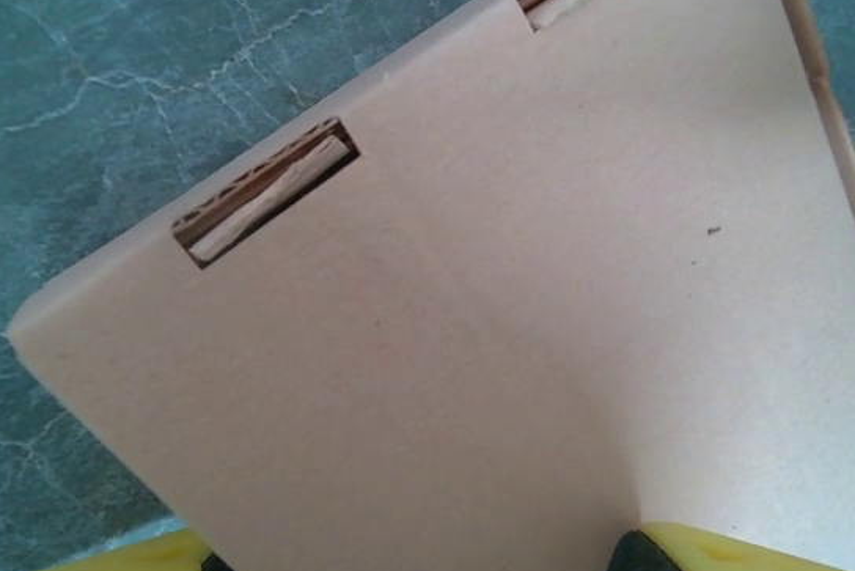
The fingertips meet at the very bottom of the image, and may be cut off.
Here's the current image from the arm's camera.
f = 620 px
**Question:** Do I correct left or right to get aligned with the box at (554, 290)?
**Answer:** The answer is right.

